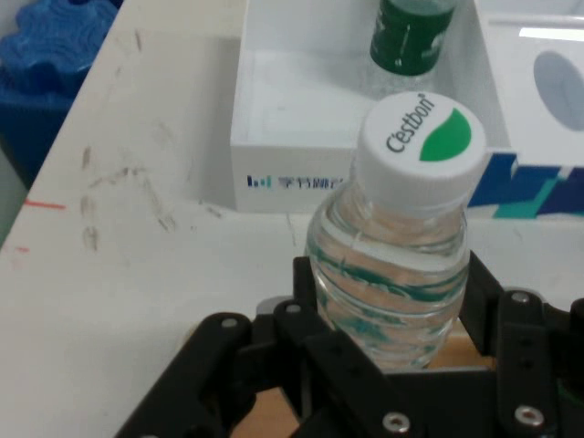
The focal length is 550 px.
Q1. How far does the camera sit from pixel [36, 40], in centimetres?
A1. Looks like 59.0 cm.

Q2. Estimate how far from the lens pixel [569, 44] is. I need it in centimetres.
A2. Looks like 44.6 cm.

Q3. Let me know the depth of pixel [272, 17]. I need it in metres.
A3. Roughly 0.515 m from the viewpoint.

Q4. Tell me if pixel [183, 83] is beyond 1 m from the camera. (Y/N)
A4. N

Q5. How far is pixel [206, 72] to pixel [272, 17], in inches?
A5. Close to 3.1 in.

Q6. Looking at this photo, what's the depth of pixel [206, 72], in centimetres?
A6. Roughly 52.4 cm.

